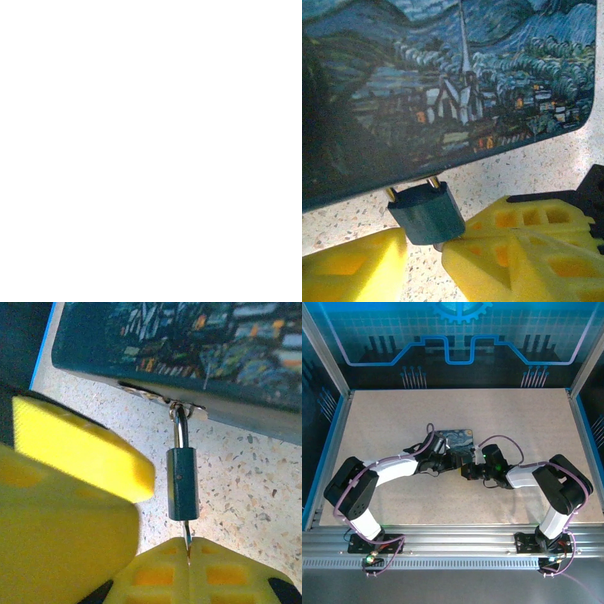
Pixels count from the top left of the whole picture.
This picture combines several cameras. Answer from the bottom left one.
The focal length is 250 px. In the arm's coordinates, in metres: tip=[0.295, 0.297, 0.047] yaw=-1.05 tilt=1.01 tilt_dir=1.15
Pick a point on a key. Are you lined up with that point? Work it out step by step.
Key: pixel (186, 538)
Where the gripper would land if lowered vertically: (242, 547)
Gap right in the picture ≈ 0.005 m (as if seen from straight overhead; perspective puts the point's pixel left of the landing spot)
Gap up in the picture ≈ 0.004 m
Picture right, in the arm's axes = (cos(yaw), sin(yaw)) = (cos(-1.05), sin(-1.05)) = (0.498, -0.867)
Picture up, in the arm's axes = (-sin(yaw), cos(yaw)) = (0.867, 0.498)
Move = gap right × picture right + gap up × picture up = 0.005 × (0.498, -0.867) + 0.004 × (0.867, 0.498) = (0.006, -0.002) m
Goal = tip + move = (0.295, 0.297) + (0.006, -0.002) = (0.301, 0.295) m
Length of the move = √(0.006² + (-0.002)²) = 0.006 m
Lined up (within 0.02 m)? 0.006 < 0.02, so yes
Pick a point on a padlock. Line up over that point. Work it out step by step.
Padlock: pixel (183, 484)
Where the gripper would land if lowered vertically: (242, 547)
Gap right in the picture ≈ 0.011 m (as if seen from straight overhead; perspective puts the point's pixel left of the landing spot)
Gap up in the picture ≈ 0.021 m
Picture right, in the arm's axes = (cos(yaw), sin(yaw)) = (cos(-1.05), sin(-1.05)) = (0.498, -0.867)
Picture up, in the arm's axes = (-sin(yaw), cos(yaw)) = (0.867, 0.498)
Move = gap right × picture right + gap up × picture up = 0.011 × (0.498, -0.867) + 0.021 × (0.867, 0.498) = (0.024, 0.001) m
Goal = tip + move = (0.295, 0.297) + (0.024, 0.001) = (0.319, 0.298) m
Length of the move = √(0.024² + 0.001²) = 0.024 m
Lined up to begin with (within 0.02 m)? 0.024 ≥ 0.02, so no
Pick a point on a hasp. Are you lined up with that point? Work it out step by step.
Hasp: pixel (185, 409)
Where the gripper would land if lowered vertically: (242, 547)
Gap right in the picture ≈ 0.013 m (as if seen from straight overhead; perspective puts the point's pixel left of the landing spot)
Gap up in the picture ≈ 0.048 m
Picture right, in the arm's axes = (cos(yaw), sin(yaw)) = (cos(-1.05), sin(-1.05)) = (0.498, -0.867)
Picture up, in the arm's axes = (-sin(yaw), cos(yaw)) = (0.867, 0.498)
Move = gap right × picture right + gap up × picture up = 0.013 × (0.498, -0.867) + 0.048 × (0.867, 0.498) = (0.048, 0.013) m
Goal = tip + move = (0.295, 0.297) + (0.048, 0.013) = (0.343, 0.310) m
Length of the move = √(0.048² + 0.013²) = 0.050 m
Lined up (within 0.02 m)? 0.050 ≥ 0.02, so no
